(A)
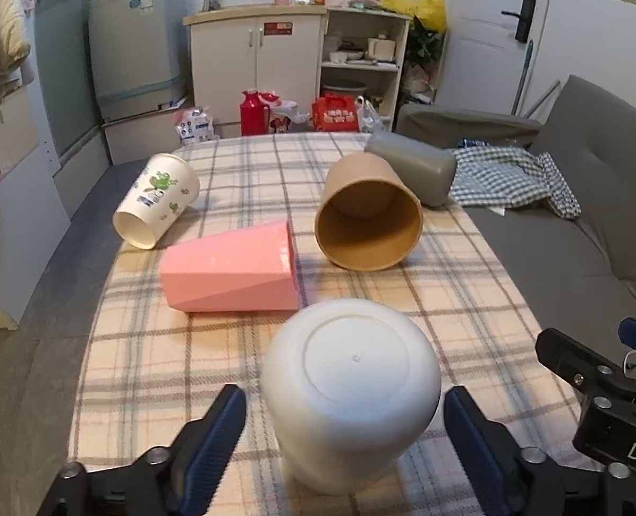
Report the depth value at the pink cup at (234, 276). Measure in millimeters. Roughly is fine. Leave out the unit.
215
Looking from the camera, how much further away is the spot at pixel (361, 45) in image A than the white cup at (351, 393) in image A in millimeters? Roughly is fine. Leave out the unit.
1659
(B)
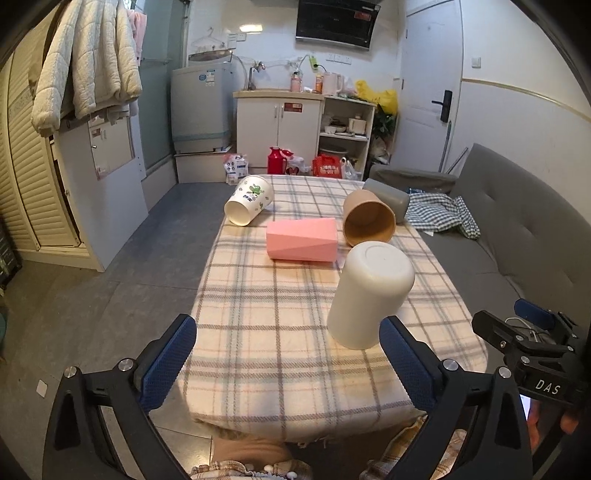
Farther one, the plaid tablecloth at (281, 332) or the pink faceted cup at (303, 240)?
pink faceted cup
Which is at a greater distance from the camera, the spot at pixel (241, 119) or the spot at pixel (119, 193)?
spot at pixel (241, 119)
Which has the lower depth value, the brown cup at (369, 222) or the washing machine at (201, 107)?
brown cup
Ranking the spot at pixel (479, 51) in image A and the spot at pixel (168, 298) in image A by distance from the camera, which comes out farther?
spot at pixel (479, 51) in image A
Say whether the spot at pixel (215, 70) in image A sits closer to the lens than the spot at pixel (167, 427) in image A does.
No.
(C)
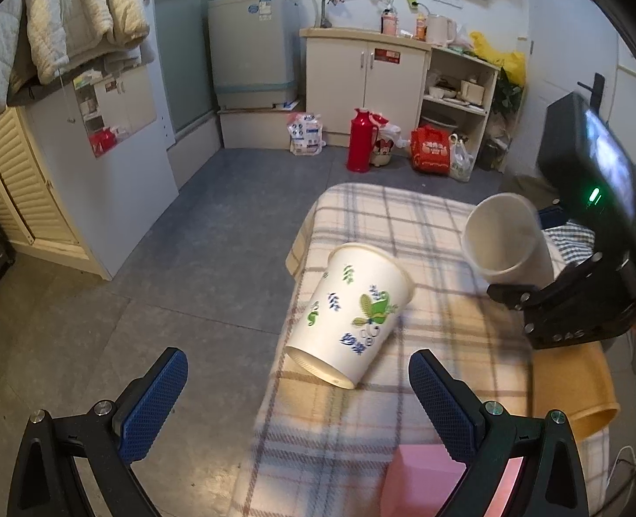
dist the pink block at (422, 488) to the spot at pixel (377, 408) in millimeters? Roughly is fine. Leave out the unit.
78
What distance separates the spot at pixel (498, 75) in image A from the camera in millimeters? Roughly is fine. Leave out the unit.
1291
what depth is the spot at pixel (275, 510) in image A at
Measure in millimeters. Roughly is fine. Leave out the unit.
144
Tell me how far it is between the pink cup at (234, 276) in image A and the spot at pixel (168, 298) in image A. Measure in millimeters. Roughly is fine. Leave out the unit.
58
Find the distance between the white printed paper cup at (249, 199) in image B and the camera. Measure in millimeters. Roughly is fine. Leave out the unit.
380
